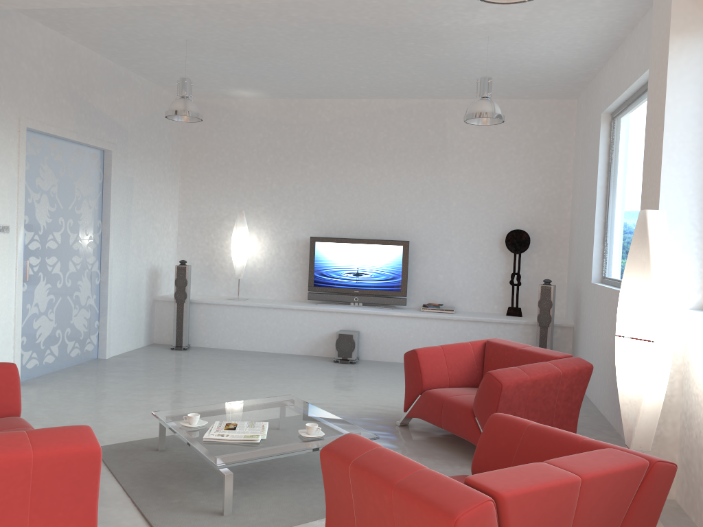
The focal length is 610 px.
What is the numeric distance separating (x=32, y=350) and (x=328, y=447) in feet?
15.4

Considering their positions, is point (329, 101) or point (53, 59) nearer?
point (53, 59)

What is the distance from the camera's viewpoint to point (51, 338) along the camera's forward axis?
6.42m

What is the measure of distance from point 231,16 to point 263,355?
4182 millimetres

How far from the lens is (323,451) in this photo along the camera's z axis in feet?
8.59

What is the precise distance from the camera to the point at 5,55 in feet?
17.9

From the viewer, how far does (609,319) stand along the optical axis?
5.66m

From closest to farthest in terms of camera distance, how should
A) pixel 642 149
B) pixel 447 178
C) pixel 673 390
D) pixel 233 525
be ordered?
pixel 233 525
pixel 673 390
pixel 642 149
pixel 447 178

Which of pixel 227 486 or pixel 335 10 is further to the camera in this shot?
pixel 335 10

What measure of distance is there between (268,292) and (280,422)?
474cm

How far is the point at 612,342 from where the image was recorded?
5.54 metres

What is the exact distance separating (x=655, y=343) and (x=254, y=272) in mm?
6228

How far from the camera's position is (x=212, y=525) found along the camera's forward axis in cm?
319

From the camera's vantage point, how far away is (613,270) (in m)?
6.14

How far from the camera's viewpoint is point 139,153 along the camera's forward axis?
7.80 meters

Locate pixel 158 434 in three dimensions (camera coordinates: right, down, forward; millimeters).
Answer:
(-1337, 1185, 4228)

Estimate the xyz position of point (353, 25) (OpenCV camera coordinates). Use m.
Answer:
(0.02, -2.18, 5.55)

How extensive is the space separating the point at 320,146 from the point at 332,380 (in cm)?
348

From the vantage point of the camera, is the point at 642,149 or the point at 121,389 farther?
the point at 121,389

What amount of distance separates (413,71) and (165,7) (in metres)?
2.84

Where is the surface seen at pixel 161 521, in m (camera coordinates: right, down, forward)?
(-1.00, 1.36, 3.20)

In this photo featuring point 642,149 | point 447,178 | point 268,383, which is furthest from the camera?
point 447,178

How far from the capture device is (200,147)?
8850 mm
